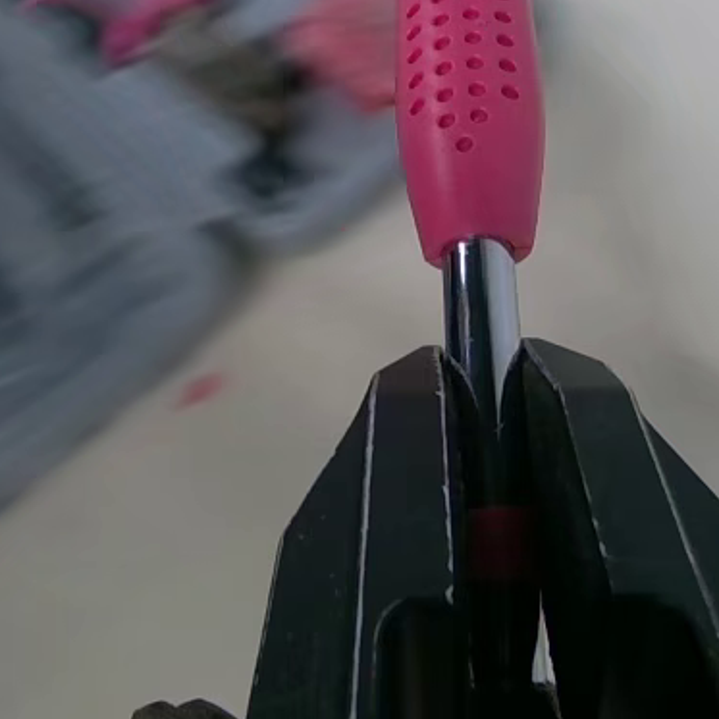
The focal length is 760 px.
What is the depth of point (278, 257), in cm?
19.8
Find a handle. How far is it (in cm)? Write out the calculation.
Pixel: (469, 54)
Edges: (397, 66), (534, 55)
Size in the image = sqrt((534 - 397)**2 + (66 - 55)**2) = 137 px
True size ~ 2.0 cm
Depth = focal length * true size / size in the image = 760 * 2.0 / 137 = 11.1 cm
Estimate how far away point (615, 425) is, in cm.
6.9
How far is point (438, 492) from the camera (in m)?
0.06
